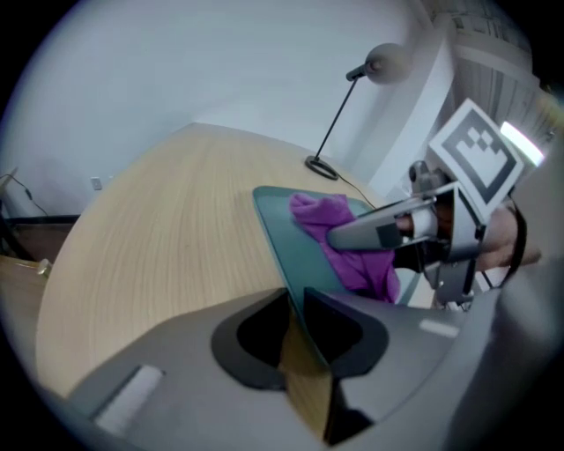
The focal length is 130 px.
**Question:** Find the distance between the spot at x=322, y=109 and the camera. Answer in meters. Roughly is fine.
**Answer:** Approximately 0.67 m.

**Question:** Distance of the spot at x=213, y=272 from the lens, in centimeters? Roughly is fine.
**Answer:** Approximately 11 cm.

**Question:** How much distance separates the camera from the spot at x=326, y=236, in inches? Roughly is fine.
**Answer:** Approximately 6 in.

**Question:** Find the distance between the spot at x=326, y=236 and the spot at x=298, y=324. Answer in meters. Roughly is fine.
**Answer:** Approximately 0.10 m.

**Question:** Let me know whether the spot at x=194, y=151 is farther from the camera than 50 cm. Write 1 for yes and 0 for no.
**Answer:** 0

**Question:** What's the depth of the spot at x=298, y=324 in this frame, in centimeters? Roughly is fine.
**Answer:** Approximately 11 cm.

